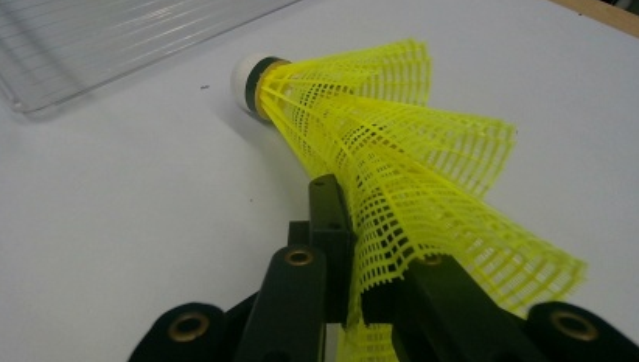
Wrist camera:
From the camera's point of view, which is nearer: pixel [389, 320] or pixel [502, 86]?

pixel [389, 320]

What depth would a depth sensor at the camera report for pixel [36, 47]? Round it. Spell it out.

seventeen centimetres

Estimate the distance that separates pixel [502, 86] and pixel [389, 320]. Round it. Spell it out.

seventeen centimetres

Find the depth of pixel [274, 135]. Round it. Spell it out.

fifteen centimetres

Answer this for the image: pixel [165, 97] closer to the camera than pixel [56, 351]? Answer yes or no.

no

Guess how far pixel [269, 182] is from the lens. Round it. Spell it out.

fourteen centimetres

